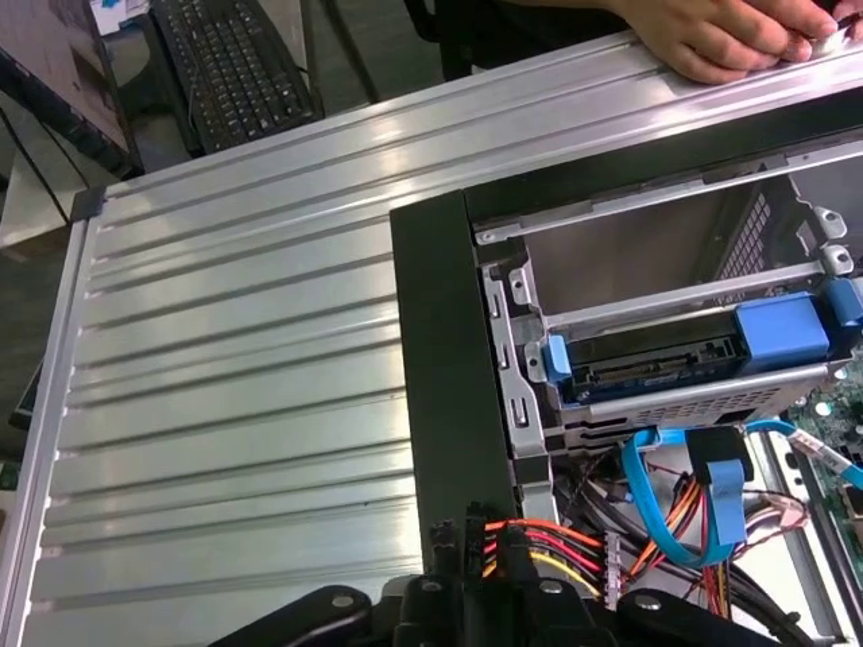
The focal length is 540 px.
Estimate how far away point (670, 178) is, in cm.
21.8
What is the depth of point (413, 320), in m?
0.222
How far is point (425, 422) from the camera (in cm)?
20.4
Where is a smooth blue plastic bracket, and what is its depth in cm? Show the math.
Pixel: (780, 330)
Opposite edges: (775, 296), (789, 365)
Apparent size = sqrt((789 - 775)^2 + (365 - 296)^2) = 70 px
Physical size: about 2.7 cm
Distance = focal length * physical size / apparent size = 540 * 2.7 / 70 = 20.8 cm
